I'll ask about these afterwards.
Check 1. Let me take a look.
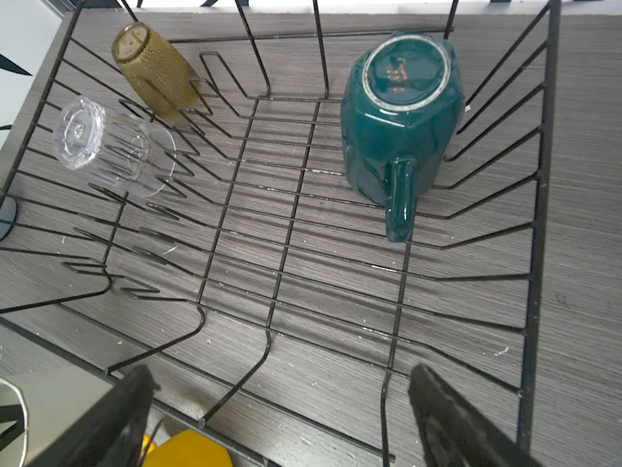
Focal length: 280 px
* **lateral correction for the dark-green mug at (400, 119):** right
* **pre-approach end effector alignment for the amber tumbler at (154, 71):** left 13.6 centimetres, then up 8.1 centimetres
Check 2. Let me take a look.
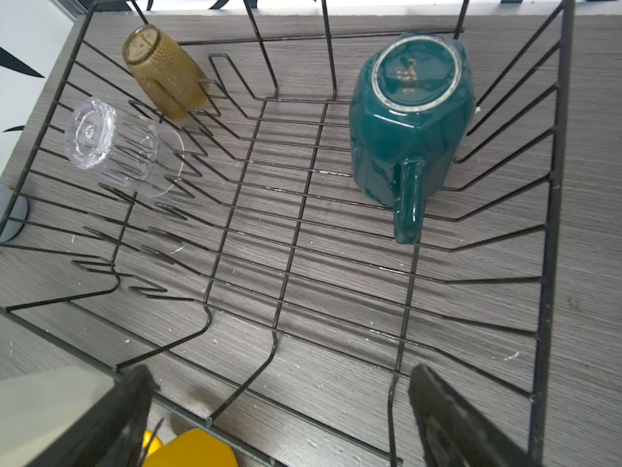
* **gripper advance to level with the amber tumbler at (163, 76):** 28.7 centimetres
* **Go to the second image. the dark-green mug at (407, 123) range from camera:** 16.0 centimetres
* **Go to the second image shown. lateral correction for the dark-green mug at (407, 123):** right
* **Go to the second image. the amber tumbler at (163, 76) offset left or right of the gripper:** left 12.8 centimetres
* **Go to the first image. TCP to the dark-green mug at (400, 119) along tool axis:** 10.3 centimetres
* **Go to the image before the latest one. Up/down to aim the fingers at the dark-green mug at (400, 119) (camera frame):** up
